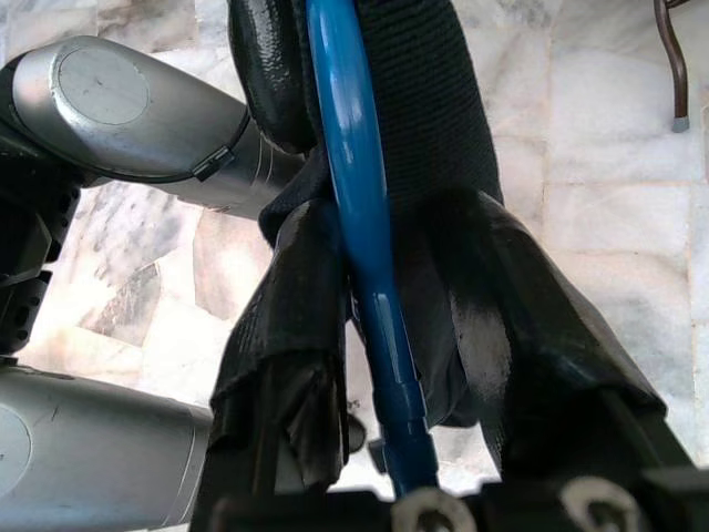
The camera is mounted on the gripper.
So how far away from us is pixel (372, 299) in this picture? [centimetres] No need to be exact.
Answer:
9 cm
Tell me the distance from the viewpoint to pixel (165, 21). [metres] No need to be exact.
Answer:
1.11 m
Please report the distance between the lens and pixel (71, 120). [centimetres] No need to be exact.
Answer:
25 cm
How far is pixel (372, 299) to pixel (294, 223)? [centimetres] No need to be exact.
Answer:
2 cm
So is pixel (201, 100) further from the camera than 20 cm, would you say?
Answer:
yes
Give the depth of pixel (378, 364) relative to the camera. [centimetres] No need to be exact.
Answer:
9 cm
